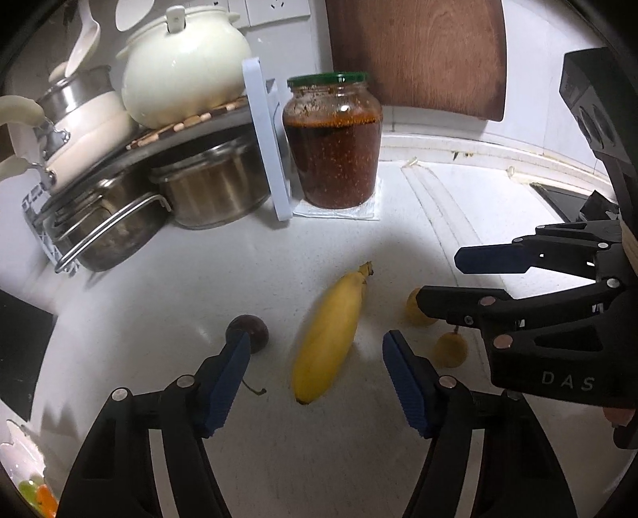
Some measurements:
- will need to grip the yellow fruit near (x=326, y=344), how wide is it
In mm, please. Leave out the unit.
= 26
